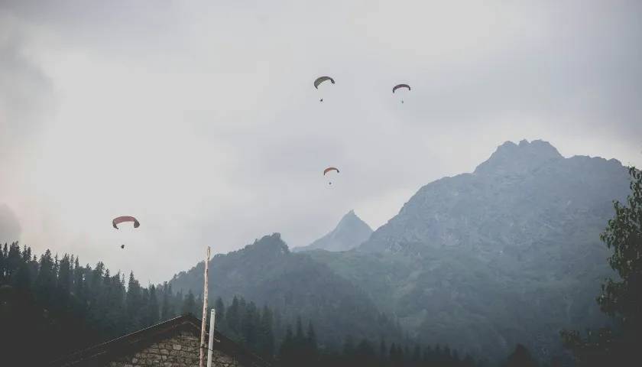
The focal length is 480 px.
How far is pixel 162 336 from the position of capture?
20812 millimetres

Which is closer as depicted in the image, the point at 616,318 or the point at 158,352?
the point at 158,352

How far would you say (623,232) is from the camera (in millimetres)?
23156

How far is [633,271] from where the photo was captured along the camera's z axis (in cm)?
2206

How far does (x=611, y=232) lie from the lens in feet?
76.9

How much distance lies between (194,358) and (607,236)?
66.6 ft

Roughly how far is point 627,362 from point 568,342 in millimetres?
2553

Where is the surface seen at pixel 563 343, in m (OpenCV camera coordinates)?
(12.32, 8.13, 24.61)

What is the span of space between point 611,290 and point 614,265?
55.7 inches

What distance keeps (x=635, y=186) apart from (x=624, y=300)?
5.50 metres

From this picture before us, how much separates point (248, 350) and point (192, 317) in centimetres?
298

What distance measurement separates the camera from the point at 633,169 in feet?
76.3

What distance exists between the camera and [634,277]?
2208 centimetres

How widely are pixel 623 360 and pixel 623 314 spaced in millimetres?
2138

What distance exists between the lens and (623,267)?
73.9 ft

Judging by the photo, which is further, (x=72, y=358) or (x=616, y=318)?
(x=616, y=318)

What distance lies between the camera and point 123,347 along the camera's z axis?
19984 mm

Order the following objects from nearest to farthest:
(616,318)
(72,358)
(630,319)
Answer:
(72,358) → (630,319) → (616,318)

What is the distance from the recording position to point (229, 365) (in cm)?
2139

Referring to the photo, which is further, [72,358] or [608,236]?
[608,236]

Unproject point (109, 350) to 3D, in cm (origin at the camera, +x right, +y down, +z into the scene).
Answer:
(-857, 677, 1966)

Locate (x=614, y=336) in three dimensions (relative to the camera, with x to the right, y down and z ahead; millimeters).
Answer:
(14498, 7522, 23906)

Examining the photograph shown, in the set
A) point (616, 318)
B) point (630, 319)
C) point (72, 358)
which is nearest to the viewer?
point (72, 358)
